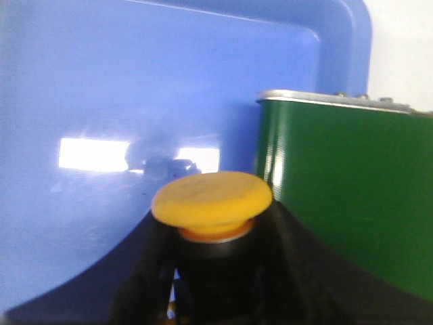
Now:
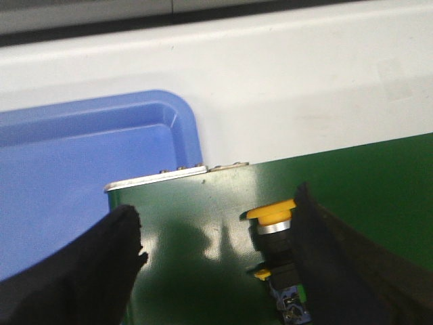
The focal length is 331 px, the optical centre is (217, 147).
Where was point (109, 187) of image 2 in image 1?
[269, 96]
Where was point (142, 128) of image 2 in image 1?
[282, 28]
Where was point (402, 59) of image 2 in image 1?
out of view
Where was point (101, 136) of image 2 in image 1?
[229, 22]
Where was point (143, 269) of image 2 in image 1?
hidden
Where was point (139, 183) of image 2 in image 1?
[313, 101]
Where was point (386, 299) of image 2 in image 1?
on the gripper
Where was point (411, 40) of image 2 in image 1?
out of view
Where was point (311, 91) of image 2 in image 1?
out of view
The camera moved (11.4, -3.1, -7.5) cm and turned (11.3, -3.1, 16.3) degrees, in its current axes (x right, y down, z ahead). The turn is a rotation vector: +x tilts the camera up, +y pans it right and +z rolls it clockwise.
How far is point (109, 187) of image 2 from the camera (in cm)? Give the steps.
Same point in image 1: (269, 96)
Lens distortion: small
With the camera's turn undone = (269, 96) rotated by (-11.3, 3.1, -16.3) degrees = (279, 146)
Parallax in x = 279 - 109 = 170 px
Pixels from centre = 279 - 217 = 62 px
Depth = (focal length · move right - pixels from centre · move ahead) / parallax = (331 · 11.4 - 62 · (-7.5)) / 170 = (3773.4 - (-465)) / 170 = 4238.4 / 170 = 24.9 cm
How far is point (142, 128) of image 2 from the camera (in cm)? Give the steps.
Same point in image 1: (282, 28)
Lens distortion: small
With the camera's turn undone = (282, 28) rotated by (-11.3, 3.1, -16.3) degrees = (271, 81)
Parallax in x = 271 - 142 = 129 px
Pixels from centre = 271 - 217 = 54 px
Depth = (focal length · move right - pixels from centre · move ahead) / parallax = (331 · 11.4 - 54 · (-7.5)) / 129 = (3773.4 - (-405)) / 129 = 4178.4 / 129 = 32.4 cm
